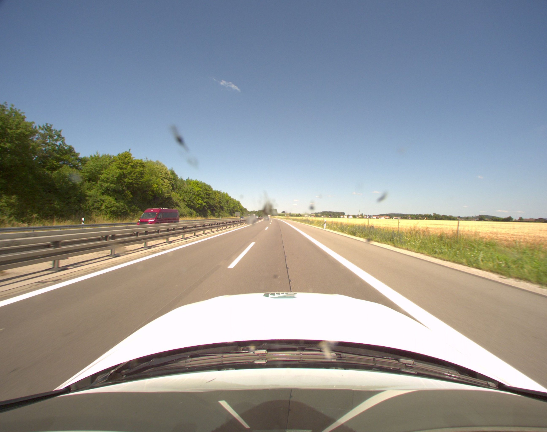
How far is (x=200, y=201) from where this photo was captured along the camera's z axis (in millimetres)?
63109

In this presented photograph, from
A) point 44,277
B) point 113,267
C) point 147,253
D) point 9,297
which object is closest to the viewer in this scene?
point 9,297

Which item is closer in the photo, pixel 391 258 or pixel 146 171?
pixel 391 258

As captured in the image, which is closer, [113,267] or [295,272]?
[295,272]

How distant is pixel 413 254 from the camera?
804 cm

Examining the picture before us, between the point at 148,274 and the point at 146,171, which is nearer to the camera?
the point at 148,274

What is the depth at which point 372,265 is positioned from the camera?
6.11 m

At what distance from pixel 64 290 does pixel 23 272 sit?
8.33 feet

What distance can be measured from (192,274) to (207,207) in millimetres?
74998

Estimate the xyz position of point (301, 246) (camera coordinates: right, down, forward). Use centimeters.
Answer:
(117, 155, 997)

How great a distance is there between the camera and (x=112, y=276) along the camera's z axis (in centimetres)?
548

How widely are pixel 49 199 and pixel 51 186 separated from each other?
9.04ft

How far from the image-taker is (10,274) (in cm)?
538

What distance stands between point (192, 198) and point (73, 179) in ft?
111

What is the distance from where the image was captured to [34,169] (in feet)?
72.4

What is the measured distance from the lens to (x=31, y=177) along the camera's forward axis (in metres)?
20.3

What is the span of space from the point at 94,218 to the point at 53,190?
16.5 ft

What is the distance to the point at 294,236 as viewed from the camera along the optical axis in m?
15.2

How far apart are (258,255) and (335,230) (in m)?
14.6

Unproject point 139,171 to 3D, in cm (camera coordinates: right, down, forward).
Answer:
(-2283, -713, 3391)

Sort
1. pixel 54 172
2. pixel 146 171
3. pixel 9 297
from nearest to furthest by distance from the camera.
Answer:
pixel 9 297 → pixel 54 172 → pixel 146 171

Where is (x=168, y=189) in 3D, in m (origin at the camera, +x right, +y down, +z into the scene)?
(-25.25, -5.64, 47.26)

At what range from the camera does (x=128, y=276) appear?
541 cm
